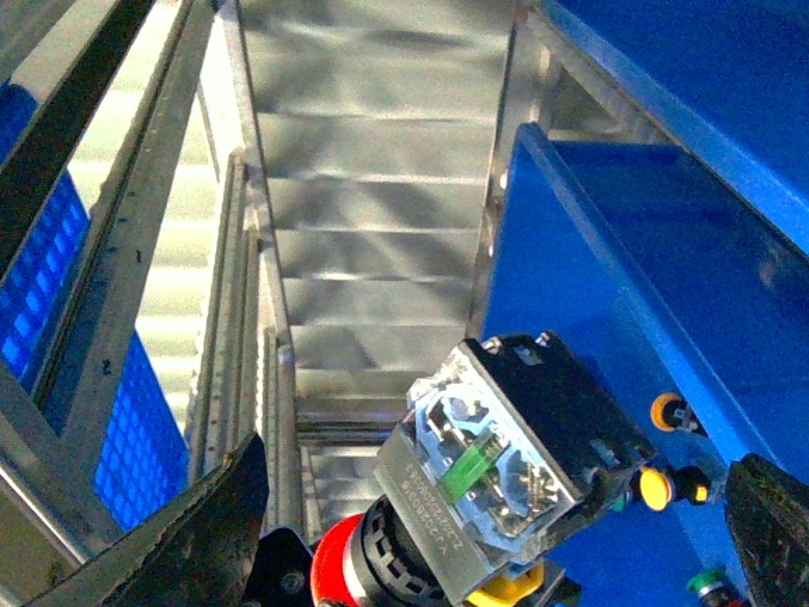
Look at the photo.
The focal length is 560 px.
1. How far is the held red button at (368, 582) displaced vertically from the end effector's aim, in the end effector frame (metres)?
0.087 meters down
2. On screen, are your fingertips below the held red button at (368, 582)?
no
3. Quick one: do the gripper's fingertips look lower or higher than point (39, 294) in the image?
lower
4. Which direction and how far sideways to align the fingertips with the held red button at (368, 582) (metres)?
0.034 meters left
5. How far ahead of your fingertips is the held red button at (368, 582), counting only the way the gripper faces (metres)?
about 0.042 meters
